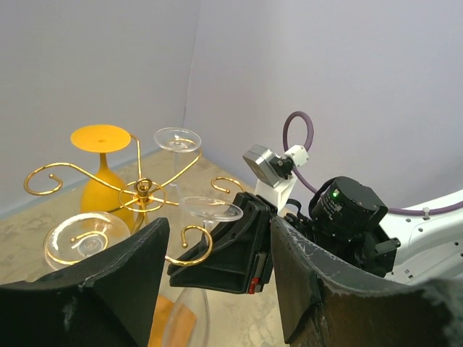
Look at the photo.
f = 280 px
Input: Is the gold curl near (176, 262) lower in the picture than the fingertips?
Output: yep
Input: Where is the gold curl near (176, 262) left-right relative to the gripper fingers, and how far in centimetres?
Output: 5.3 centimeters to the left
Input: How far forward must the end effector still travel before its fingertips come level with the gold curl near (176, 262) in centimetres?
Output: 5.0 centimeters
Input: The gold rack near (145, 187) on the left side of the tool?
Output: yep
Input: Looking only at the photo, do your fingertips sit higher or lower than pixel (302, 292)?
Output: higher
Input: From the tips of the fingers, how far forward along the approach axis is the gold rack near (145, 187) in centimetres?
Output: 14.1 centimeters
